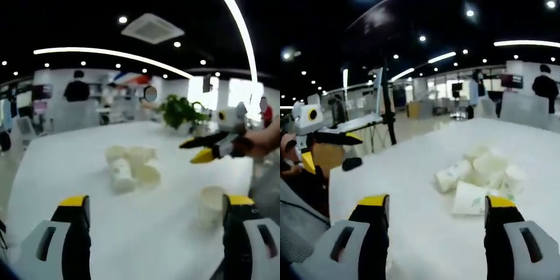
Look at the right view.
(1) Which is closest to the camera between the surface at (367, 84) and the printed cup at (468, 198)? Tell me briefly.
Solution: Going with the printed cup at (468, 198).
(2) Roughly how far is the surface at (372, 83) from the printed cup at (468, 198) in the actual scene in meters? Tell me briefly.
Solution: Estimated: 6.26 m.
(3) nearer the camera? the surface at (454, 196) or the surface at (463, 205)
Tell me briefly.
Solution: The surface at (463, 205).
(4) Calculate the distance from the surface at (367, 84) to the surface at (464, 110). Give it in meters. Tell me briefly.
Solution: Roughly 4.55 m.
